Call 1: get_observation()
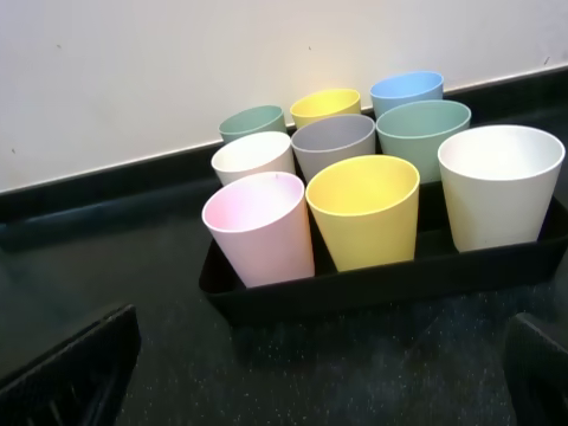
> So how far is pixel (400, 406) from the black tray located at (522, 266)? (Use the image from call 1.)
Just about 12.1 centimeters.
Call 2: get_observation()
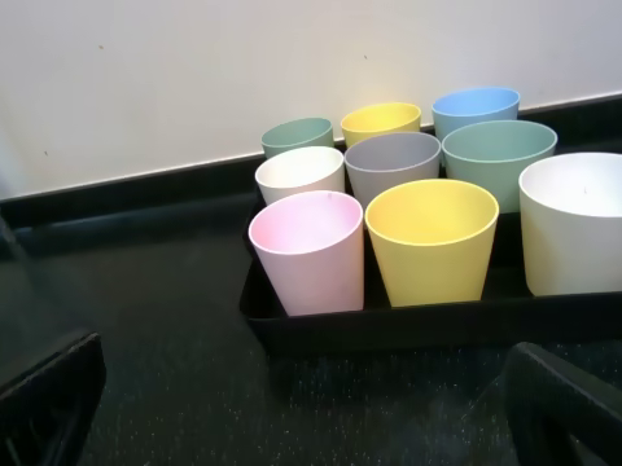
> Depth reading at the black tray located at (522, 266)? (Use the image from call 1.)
Estimated at 24.3 centimeters.
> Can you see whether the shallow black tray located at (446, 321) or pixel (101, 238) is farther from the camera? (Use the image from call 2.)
Pixel (101, 238), it's more distant.
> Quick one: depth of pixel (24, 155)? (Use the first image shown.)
52.9 centimeters, roughly.
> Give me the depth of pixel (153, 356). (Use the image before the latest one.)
Pixel (153, 356) sits about 29.3 centimeters away.
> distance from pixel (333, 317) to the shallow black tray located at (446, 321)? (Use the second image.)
Around 6.7 centimeters.
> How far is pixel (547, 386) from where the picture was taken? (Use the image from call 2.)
8.2 centimeters.
